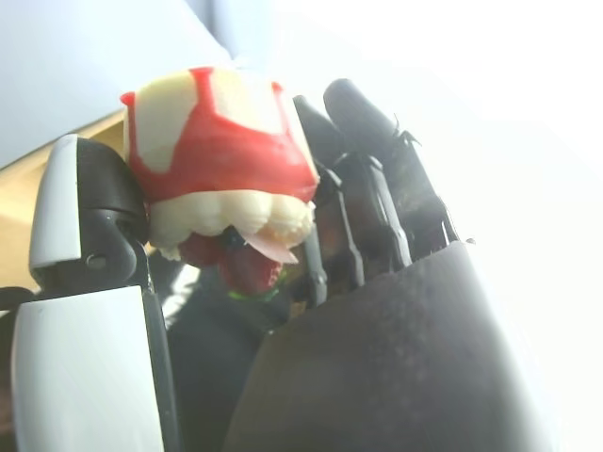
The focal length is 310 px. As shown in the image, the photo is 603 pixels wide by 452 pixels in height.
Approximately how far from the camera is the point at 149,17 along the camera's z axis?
174 mm

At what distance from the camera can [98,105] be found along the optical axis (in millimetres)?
156

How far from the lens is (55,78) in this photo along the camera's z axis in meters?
0.152

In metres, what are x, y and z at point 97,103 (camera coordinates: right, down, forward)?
(-0.115, -0.070, 0.156)

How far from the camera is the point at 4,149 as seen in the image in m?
0.139

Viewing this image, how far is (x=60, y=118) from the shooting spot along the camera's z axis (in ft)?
0.487

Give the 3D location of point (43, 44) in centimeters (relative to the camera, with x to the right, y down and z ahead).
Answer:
(-14.3, -10.0, 15.3)

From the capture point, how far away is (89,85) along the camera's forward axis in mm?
156

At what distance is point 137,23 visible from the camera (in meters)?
0.171

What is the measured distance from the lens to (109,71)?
161mm

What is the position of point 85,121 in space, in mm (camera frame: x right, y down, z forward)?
(-118, -59, 152)

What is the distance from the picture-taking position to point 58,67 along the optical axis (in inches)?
6.03
